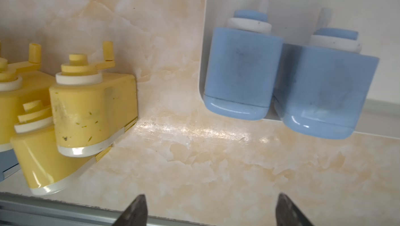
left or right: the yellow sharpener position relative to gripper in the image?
Left
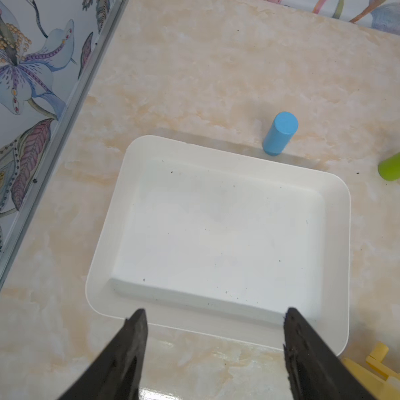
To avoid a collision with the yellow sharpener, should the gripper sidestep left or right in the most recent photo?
Left
